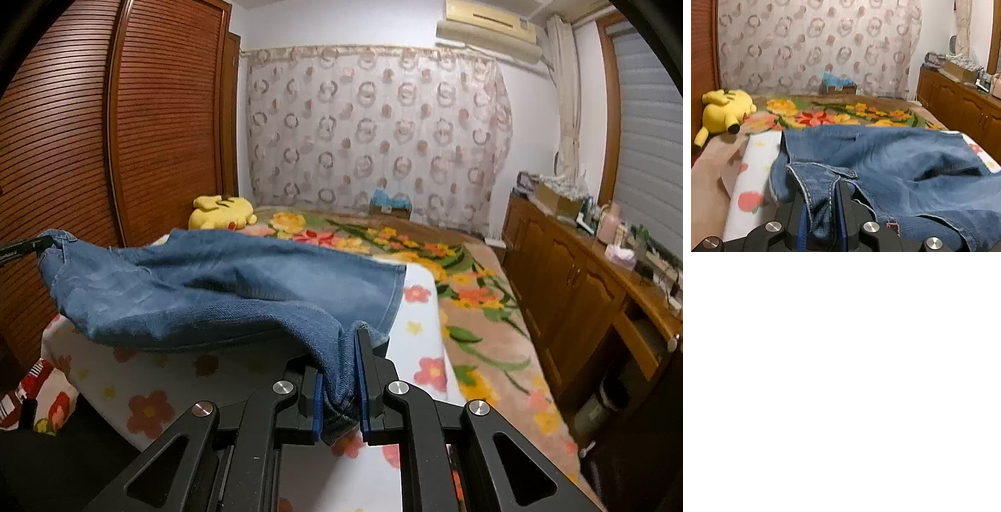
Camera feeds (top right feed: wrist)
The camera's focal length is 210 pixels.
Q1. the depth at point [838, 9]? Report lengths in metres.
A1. 1.842 m or so.

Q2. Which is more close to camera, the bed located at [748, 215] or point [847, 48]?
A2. The bed located at [748, 215] is in front.

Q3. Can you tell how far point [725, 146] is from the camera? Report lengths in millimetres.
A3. Roughly 741 mm from the viewpoint.

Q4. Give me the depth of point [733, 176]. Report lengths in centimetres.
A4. 51.2 cm or so.

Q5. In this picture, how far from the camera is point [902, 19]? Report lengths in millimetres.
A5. Its depth is about 1973 mm.

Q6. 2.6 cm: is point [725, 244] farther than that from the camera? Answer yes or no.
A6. yes

